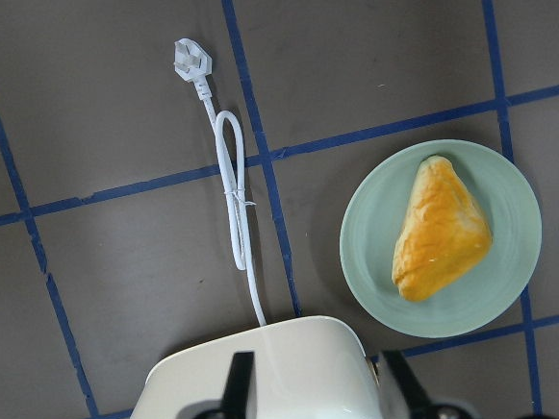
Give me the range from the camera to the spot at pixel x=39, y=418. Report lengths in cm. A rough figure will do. Approx. 49 cm
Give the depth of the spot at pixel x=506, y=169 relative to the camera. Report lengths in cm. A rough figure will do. Approx. 42 cm
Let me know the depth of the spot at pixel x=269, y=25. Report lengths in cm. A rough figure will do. Approx. 42 cm
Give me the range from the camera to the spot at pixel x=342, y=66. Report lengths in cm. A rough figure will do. Approx. 42 cm
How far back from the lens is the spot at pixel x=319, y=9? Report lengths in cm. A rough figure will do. Approx. 41 cm
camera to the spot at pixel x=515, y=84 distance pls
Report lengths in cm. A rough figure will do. Approx. 43 cm
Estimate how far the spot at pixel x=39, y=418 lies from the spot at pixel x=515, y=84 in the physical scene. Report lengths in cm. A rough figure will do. Approx. 61 cm
